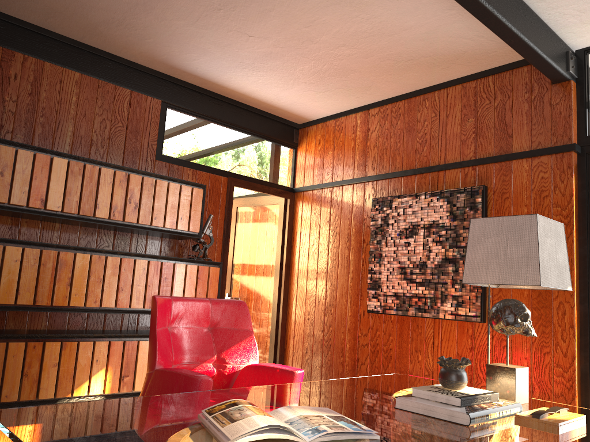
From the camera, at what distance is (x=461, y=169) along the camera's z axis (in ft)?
11.4

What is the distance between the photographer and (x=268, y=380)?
96.9 inches

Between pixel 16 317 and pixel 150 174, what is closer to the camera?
pixel 16 317

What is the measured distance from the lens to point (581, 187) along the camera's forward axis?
9.69 feet

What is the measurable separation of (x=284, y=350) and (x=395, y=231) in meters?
1.53

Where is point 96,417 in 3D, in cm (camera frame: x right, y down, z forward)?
(-54, 54, 139)

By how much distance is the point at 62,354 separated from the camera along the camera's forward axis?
9.61 feet

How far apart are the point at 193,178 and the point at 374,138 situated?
146 cm

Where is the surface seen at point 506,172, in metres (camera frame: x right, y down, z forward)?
(1.34, -0.31, 3.24)

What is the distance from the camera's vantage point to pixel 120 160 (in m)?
3.57

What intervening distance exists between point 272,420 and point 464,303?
2269mm

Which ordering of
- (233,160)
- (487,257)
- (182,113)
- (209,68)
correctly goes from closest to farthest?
(487,257)
(209,68)
(182,113)
(233,160)

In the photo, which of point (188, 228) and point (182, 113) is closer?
point (188, 228)

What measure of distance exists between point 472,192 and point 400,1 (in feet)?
4.27

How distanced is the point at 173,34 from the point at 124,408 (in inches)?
96.7

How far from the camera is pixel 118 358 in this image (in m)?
3.15

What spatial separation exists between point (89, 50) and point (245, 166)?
1.49 metres

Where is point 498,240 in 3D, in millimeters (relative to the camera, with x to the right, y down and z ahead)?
(810, 79, 2031)

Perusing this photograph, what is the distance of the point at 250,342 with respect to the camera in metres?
2.69

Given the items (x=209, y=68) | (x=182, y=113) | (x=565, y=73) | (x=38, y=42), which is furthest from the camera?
(x=182, y=113)

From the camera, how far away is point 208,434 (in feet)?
4.27

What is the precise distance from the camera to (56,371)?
2.90 metres
